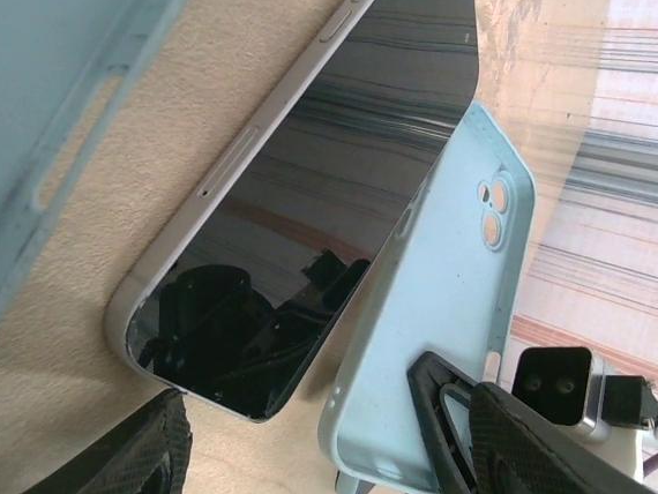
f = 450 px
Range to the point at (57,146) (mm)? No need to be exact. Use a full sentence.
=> The point at (57,146) has a depth from the camera of 64 millimeters.
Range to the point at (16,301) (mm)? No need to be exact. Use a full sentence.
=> The point at (16,301) has a depth from the camera of 68 millimeters.
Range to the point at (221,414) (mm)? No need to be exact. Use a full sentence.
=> The point at (221,414) has a depth from the camera of 122 millimeters.
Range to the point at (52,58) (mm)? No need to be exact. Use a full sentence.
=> The point at (52,58) has a depth from the camera of 60 millimeters.
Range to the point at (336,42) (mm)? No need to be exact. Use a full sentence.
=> The point at (336,42) has a depth from the camera of 101 millimeters.
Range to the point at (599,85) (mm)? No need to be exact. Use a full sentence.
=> The point at (599,85) has a depth from the camera of 529 millimeters.
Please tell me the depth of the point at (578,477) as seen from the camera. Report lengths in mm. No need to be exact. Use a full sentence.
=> From the viewpoint of this photo, the point at (578,477) is 58 millimeters away.
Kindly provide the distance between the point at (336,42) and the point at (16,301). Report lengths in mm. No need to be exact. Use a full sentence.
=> The vector from the point at (336,42) to the point at (16,301) has a length of 81 millimeters.
